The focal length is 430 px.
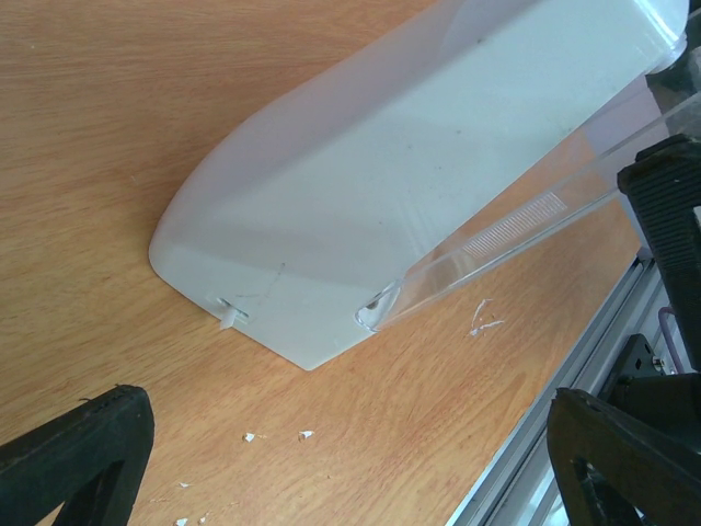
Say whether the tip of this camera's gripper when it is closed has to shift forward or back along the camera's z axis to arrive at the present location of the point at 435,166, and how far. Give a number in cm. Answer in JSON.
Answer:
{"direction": "forward", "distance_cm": 2.0}

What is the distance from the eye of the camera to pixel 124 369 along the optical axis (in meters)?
0.18

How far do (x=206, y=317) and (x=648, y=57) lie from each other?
19.4 cm

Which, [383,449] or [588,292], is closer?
[383,449]

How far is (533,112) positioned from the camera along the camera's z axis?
99 mm

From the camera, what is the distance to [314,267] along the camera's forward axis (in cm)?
15.9

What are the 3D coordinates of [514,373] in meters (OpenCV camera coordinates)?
(0.130, 0.088, 0.331)

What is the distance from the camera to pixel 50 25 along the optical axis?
213 millimetres

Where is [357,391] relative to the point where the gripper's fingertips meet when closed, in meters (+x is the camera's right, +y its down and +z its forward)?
(0.005, 0.042, 0.152)

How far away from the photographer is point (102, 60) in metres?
0.22

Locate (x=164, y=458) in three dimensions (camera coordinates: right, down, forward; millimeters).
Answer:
(-78, 85, 182)

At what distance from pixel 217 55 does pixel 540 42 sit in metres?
0.23

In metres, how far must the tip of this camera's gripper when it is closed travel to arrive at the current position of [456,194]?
0.07

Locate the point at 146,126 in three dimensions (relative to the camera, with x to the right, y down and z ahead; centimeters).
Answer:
(-10.6, -7.0, 22.5)

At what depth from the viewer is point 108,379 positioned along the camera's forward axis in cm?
18.0

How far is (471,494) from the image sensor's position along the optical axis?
27.2 centimetres

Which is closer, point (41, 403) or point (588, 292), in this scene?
point (41, 403)

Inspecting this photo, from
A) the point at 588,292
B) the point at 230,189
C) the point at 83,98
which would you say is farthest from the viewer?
the point at 588,292

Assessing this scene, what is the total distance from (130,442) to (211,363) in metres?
0.12

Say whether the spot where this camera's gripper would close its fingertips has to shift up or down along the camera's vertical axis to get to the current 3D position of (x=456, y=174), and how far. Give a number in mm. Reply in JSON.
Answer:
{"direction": "up", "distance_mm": 57}

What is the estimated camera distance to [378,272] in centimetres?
15.4

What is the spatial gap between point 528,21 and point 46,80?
0.22 meters

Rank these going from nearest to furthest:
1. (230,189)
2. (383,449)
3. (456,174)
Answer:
(456,174) → (230,189) → (383,449)

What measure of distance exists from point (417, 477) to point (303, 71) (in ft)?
0.91

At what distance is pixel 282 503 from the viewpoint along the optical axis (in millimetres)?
204

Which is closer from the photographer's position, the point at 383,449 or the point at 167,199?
the point at 167,199
